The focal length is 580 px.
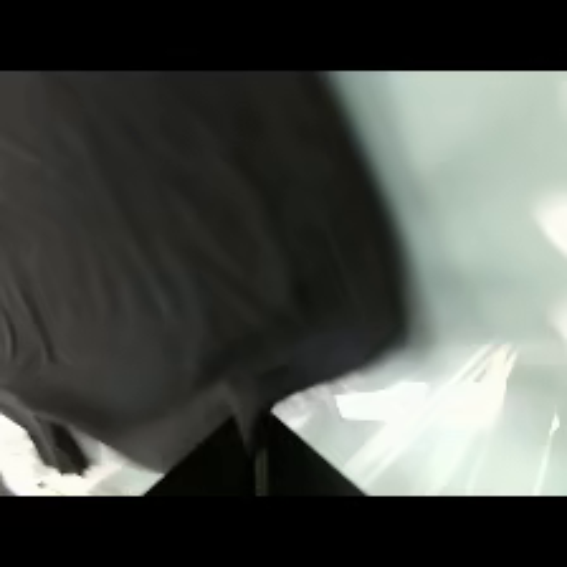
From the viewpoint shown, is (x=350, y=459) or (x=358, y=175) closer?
(x=358, y=175)

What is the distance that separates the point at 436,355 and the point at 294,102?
83 millimetres

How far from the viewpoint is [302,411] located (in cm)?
23.9

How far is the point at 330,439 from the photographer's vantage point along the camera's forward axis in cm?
23.5

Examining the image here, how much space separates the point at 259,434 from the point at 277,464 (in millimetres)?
27

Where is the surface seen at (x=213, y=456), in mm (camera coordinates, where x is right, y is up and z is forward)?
(-8, -37, 152)

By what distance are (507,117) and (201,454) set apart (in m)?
0.11

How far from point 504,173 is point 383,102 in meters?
0.03

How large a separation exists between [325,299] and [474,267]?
57 mm

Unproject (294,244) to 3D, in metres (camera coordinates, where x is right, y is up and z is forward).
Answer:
(0.016, 0.023, 0.189)

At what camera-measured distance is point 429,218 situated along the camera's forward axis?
14.9 cm

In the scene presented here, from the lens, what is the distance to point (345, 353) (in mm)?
201

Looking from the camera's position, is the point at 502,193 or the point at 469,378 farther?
the point at 469,378

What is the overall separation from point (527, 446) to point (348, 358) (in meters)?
0.06

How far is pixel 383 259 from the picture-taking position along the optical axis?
16.8cm

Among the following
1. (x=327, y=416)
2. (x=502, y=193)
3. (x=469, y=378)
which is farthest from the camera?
(x=327, y=416)

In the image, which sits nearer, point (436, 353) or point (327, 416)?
point (436, 353)

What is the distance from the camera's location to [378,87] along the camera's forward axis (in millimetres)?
140

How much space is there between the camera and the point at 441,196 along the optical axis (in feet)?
0.47

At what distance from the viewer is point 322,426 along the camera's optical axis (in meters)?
0.23

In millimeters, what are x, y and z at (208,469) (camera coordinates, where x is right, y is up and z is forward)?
(-9, -38, 144)

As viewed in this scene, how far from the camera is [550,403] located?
0.493 ft

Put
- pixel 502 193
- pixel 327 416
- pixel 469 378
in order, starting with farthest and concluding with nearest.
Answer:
pixel 327 416, pixel 469 378, pixel 502 193
